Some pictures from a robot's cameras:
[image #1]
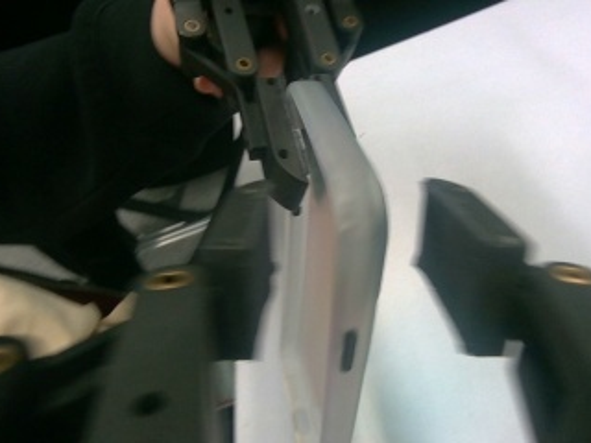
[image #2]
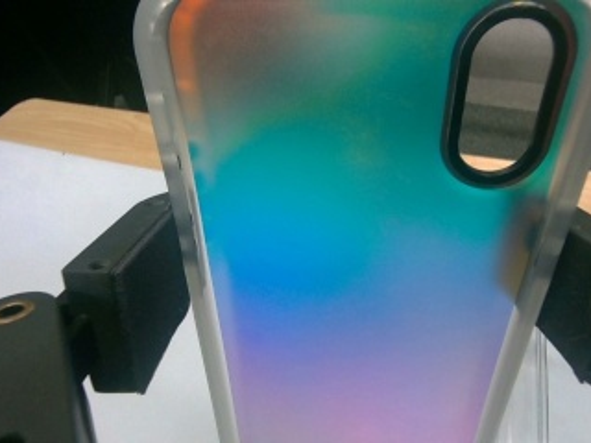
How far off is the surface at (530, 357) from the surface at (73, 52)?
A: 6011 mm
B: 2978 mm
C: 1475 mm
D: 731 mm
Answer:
C
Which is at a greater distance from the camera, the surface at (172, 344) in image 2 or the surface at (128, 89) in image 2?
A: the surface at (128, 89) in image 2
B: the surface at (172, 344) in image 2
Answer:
A
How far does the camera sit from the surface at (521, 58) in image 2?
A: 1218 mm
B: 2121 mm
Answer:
A
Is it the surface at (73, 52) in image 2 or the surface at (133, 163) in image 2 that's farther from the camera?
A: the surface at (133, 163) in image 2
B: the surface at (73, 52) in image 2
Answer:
B
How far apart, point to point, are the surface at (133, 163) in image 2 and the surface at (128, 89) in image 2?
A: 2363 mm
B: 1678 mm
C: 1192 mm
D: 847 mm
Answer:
C
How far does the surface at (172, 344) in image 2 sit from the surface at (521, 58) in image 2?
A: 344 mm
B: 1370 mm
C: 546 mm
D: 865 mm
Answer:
B
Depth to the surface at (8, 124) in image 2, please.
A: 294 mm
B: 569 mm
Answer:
B
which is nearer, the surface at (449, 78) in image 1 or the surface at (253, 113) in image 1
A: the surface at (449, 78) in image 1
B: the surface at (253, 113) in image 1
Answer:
B
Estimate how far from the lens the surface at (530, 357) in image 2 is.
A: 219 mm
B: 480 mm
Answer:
A
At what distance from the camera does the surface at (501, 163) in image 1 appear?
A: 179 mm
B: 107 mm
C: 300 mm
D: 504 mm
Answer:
C
